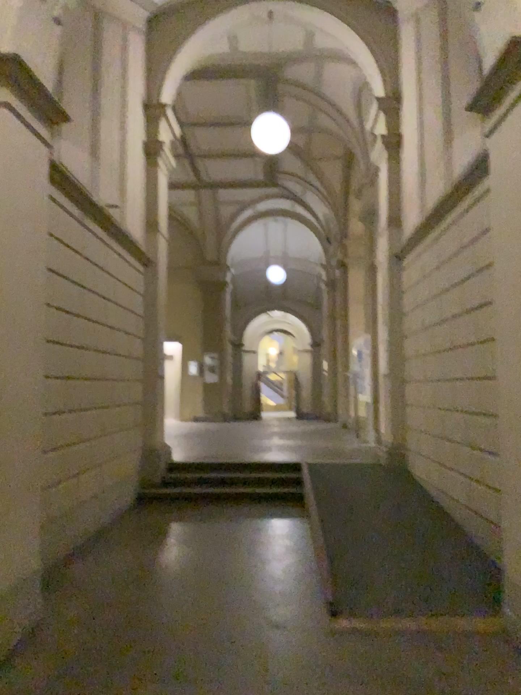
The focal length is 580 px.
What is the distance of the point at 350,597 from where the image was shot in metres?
3.70

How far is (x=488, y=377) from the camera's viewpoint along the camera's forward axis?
450cm

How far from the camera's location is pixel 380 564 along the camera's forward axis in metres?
4.22

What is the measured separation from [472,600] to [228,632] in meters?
1.55

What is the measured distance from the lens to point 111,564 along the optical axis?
14.5 feet

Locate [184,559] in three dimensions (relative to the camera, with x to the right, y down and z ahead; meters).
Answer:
(-0.59, 1.72, 4.54)

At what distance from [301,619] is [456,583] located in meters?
1.14

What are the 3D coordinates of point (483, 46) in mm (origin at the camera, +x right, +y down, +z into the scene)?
(1345, -1766, 3486)

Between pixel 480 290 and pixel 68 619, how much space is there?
3.67 m

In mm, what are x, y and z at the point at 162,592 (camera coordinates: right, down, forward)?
(-642, 1675, 3855)

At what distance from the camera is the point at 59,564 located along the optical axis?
4.37m

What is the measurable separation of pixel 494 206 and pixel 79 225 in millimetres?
3255

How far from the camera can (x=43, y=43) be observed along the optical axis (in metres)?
3.34

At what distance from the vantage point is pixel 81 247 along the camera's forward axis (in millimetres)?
4922

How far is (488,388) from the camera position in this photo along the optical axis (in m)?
4.46

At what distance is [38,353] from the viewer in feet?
10.8

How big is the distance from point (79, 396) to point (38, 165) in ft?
6.98
